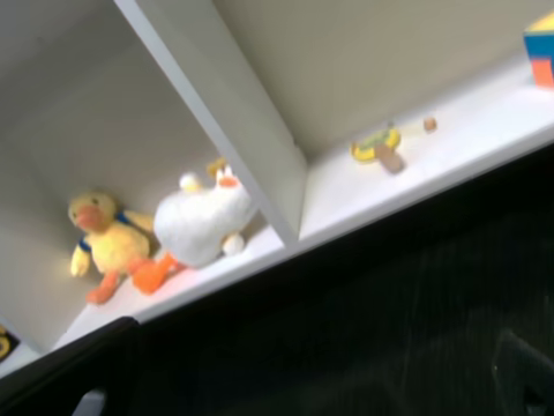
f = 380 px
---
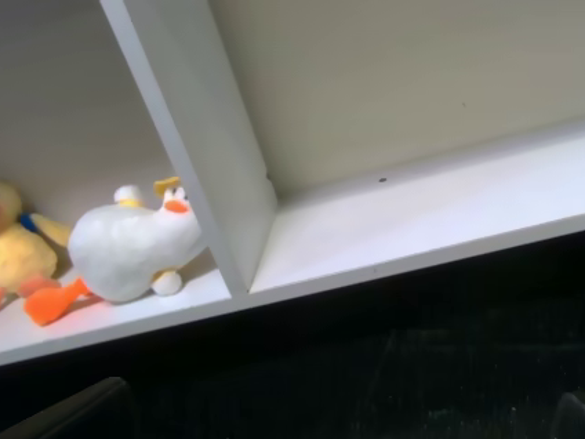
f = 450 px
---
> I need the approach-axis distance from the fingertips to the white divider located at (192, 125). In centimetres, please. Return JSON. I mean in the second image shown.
{"result_cm": 22.7}
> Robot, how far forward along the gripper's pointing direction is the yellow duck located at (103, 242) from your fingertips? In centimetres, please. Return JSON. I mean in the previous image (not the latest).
{"result_cm": 29.9}
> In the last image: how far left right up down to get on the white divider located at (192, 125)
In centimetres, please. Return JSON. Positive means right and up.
{"right_cm": -10.8, "up_cm": 0.7}
